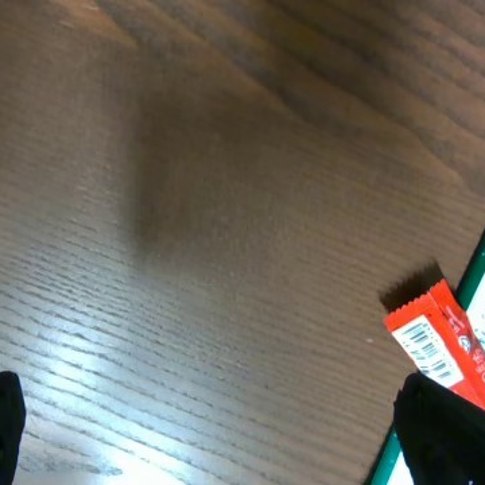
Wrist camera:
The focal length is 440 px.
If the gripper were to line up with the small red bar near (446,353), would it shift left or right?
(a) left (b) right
(b) right

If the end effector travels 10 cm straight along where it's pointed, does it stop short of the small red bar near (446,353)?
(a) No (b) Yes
(a) No

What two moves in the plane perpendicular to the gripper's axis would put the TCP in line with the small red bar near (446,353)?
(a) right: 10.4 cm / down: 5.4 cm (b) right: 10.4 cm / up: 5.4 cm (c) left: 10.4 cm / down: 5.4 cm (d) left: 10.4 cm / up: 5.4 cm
(a) right: 10.4 cm / down: 5.4 cm

